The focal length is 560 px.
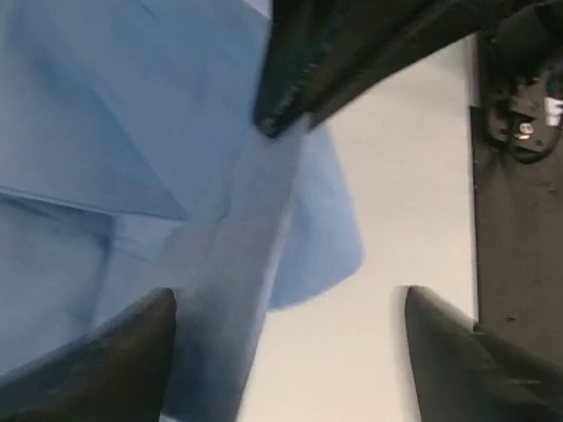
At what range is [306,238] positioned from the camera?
0.704ft

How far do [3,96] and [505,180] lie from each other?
1.265ft

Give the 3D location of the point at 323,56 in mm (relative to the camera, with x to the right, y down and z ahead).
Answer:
(10, -37, 132)

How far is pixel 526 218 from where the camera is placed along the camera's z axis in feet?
1.522

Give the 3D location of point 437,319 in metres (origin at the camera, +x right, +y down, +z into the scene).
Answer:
(0.033, 0.022, 0.114)

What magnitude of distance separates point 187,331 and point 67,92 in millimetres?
268

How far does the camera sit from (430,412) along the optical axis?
0.389ft

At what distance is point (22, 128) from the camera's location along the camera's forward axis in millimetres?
347

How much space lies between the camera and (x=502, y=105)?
0.492 meters

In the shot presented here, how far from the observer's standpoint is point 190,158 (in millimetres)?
374

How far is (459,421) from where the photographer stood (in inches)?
3.87

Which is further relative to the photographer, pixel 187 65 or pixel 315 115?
pixel 187 65

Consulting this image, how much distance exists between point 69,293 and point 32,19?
185mm

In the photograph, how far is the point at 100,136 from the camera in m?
0.360

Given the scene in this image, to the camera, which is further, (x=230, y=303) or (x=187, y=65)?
(x=187, y=65)

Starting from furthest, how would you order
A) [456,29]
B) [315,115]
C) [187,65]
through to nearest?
[187,65]
[315,115]
[456,29]

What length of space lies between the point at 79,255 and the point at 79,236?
1.2cm

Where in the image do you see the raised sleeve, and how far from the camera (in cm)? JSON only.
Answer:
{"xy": [240, 275], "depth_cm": 13.7}
